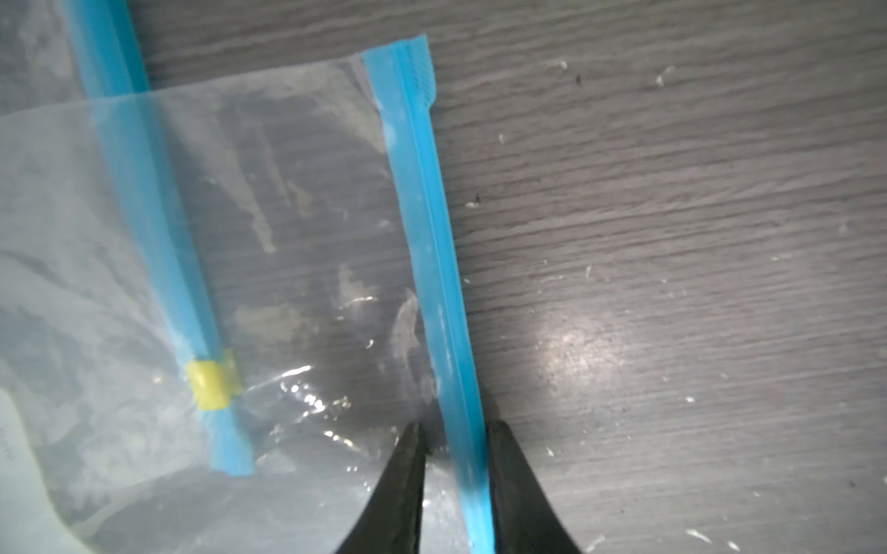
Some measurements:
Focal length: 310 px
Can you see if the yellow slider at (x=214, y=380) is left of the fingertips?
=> Yes.
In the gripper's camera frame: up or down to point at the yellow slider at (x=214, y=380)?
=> up
